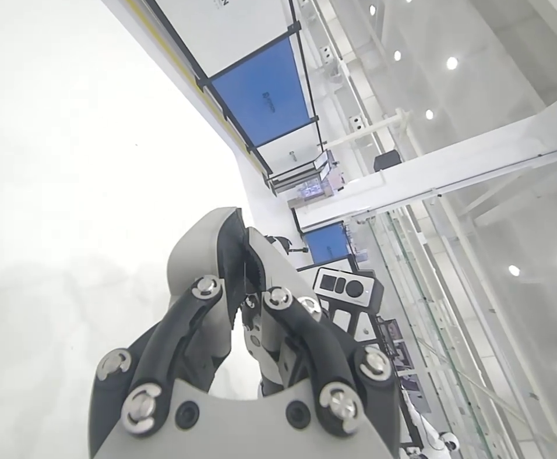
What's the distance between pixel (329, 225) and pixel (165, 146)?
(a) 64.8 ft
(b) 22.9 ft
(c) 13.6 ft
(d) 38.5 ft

c

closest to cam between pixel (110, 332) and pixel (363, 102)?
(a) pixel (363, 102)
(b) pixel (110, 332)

b

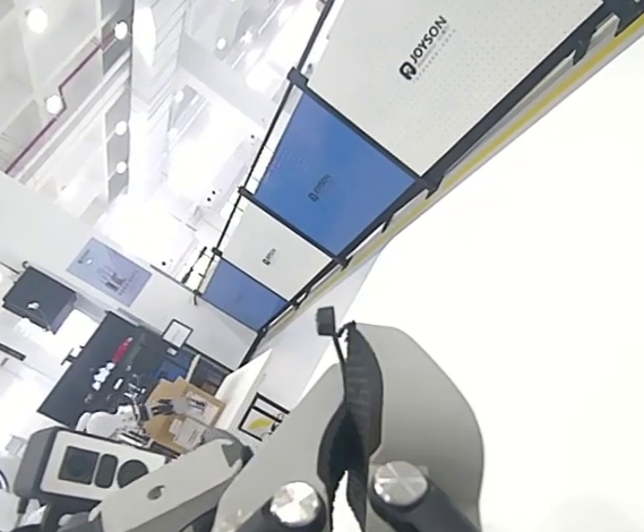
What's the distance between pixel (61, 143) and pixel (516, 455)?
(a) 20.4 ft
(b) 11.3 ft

a

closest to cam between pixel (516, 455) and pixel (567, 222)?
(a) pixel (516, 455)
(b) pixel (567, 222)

a

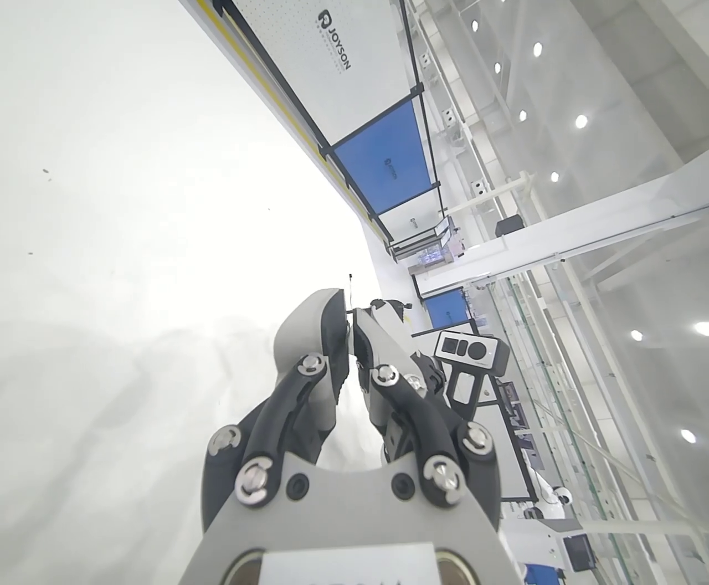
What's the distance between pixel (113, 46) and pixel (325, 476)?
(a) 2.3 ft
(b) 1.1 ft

b

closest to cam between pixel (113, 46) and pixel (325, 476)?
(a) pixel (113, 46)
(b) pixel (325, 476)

b

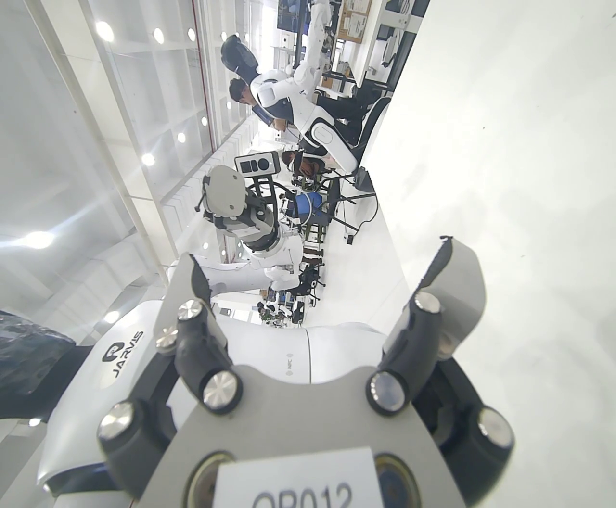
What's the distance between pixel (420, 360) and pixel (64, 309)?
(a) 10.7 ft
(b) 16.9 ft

b

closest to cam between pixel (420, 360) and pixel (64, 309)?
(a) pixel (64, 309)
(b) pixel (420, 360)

b

